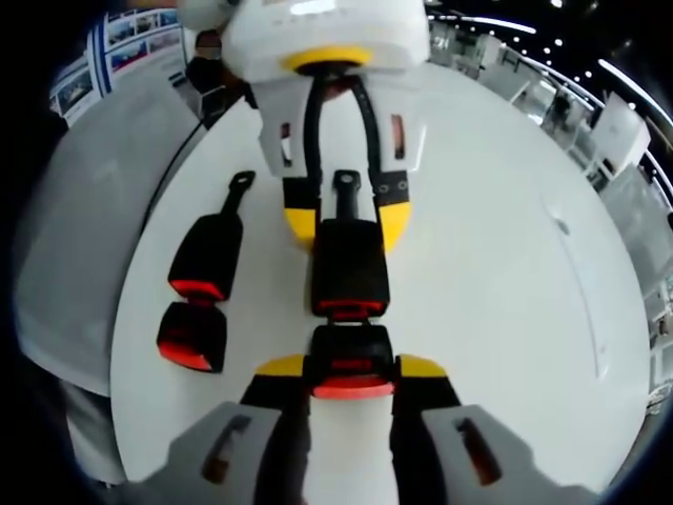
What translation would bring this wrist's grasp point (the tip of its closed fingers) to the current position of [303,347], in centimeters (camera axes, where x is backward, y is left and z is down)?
(-1.8, 3.2, 0.1)

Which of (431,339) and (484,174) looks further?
(484,174)

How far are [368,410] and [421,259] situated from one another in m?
0.13

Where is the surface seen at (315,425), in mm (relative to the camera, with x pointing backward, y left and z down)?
(-116, 19, 111)

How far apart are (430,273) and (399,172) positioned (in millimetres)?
93

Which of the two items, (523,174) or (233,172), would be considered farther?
(523,174)

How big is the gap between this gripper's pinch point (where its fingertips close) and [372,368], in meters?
0.02

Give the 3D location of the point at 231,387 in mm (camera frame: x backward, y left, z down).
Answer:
(-123, 79, 92)

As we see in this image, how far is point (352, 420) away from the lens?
119 mm

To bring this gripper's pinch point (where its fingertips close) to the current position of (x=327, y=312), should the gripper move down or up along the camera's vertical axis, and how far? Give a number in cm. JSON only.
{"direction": "up", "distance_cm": 2.6}

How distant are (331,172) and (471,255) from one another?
173mm

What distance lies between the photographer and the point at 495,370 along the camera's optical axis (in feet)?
0.44

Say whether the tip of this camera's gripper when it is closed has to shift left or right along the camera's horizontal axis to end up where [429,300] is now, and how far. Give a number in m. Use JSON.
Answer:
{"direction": "right", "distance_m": 0.064}

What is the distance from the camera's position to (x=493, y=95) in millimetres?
733

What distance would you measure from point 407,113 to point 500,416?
0.23 m

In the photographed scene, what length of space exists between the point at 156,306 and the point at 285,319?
0.423 ft

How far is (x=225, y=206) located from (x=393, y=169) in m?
0.16

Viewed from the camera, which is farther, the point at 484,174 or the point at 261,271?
the point at 484,174

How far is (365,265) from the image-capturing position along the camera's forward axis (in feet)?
0.48

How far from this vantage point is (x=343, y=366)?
0.364ft

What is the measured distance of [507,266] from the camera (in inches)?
7.38

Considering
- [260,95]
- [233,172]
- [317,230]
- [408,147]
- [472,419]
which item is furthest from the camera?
[233,172]

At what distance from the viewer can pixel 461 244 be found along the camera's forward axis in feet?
0.65

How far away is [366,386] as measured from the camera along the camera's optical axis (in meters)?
0.11

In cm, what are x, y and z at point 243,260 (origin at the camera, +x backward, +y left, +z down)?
(-17.5, 8.5, 0.2)

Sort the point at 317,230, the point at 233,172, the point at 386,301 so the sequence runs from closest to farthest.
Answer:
1. the point at 386,301
2. the point at 317,230
3. the point at 233,172

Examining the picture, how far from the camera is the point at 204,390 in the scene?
4.66 inches
